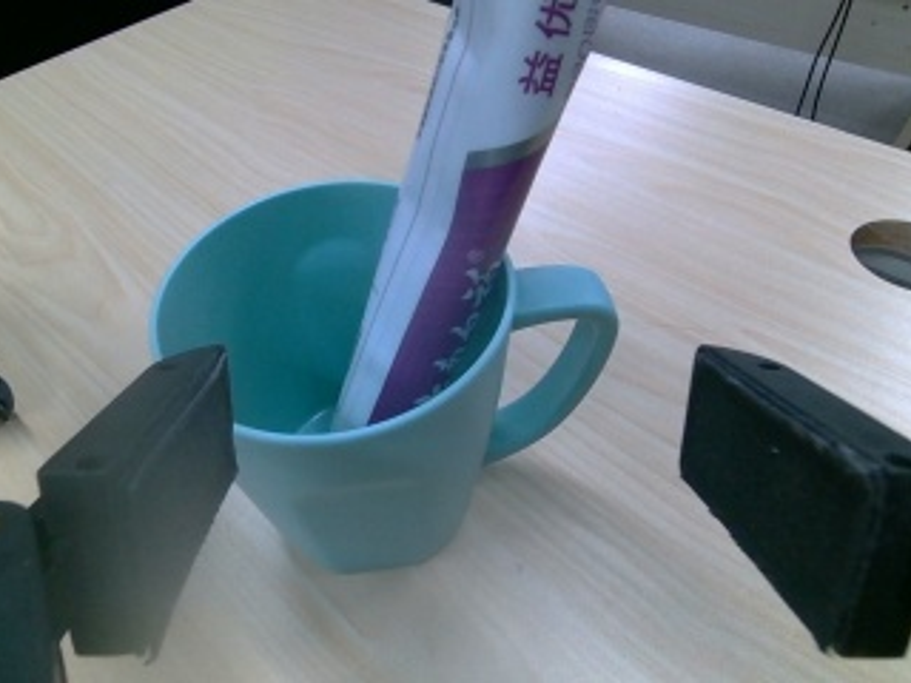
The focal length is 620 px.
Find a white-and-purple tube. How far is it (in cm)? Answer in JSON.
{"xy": [516, 52], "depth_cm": 11.6}
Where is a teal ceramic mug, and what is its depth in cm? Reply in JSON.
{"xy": [360, 490], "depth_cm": 14.6}
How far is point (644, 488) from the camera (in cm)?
21.7
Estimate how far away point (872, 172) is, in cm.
32.4
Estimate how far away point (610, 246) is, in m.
0.30
